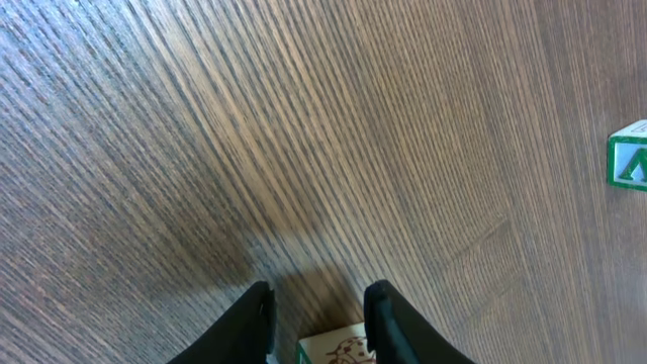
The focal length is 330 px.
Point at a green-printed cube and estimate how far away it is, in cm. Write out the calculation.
Position in the image: (630, 157)
Opposite edges: (626, 125), (626, 188)
Apparent size = 188 - 125 = 63 px
True size ≈ 3.4 cm
Distance = focal length × true size / apparent size = 330 × 3.4 / 63 = 17.8 cm
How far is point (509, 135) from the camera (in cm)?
14.4
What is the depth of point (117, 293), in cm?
9.0
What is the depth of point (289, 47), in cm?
9.7
